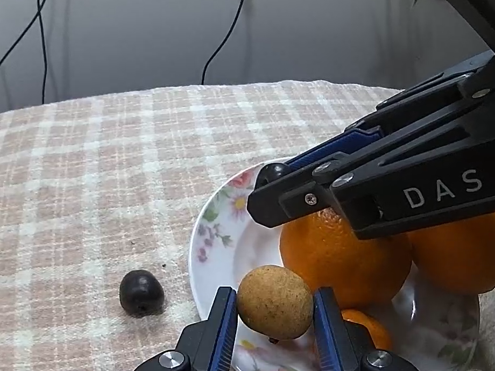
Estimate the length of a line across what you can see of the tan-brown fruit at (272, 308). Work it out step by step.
Real span ≈ 2.5 cm
Edge pixels: (262, 333), (289, 270)
Span in pixels = √((289 - 262)² + (333 - 270)²) = 69 px
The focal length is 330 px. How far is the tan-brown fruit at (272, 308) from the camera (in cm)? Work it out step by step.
Distance from the camera = focal length × real span / span in pixels = 330 × 2.5 / 69 = 12.0 cm
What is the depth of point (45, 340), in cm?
13.9
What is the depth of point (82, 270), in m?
0.173
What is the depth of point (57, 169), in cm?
21.5
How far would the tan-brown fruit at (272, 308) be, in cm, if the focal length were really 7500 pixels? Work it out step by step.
Distance from the camera = focal length × real span / span in pixels = 7500 × 2.5 / 69 = 271.7 cm
